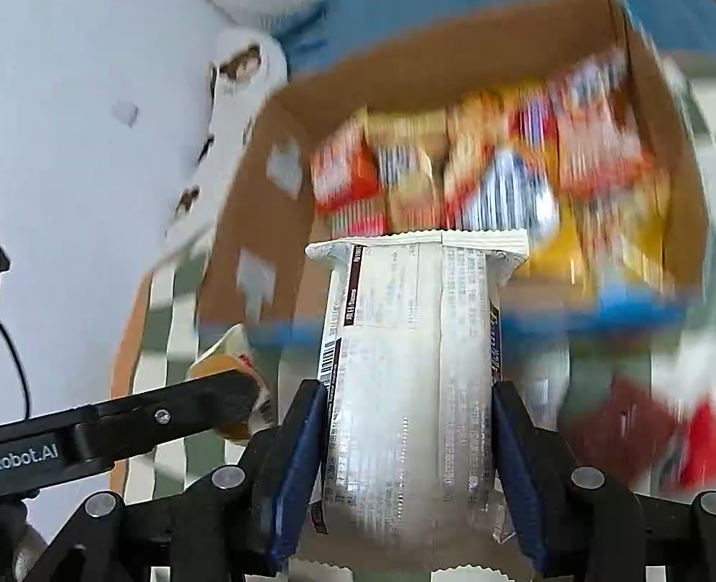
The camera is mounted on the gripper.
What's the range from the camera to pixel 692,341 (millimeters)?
Roughly 249 mm.
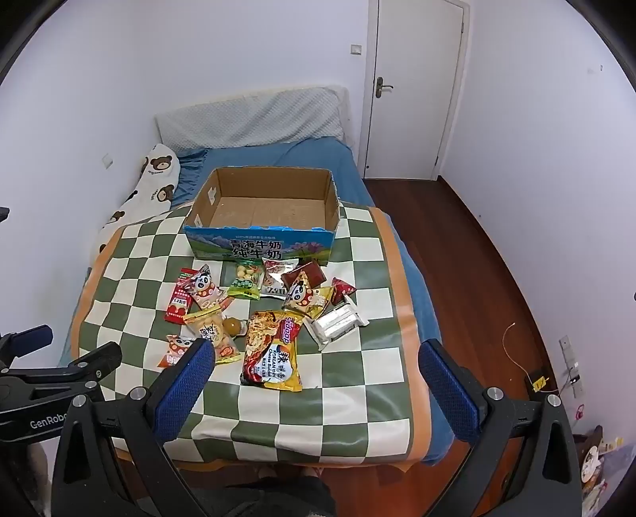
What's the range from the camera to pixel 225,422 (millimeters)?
Roughly 363 mm.
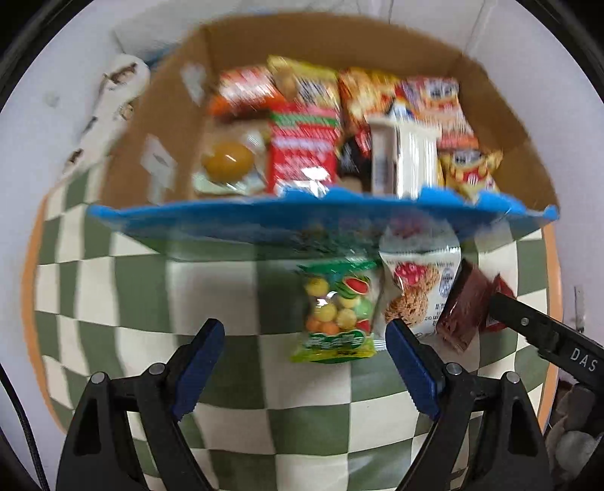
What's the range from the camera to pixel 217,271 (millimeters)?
Roughly 188 mm.
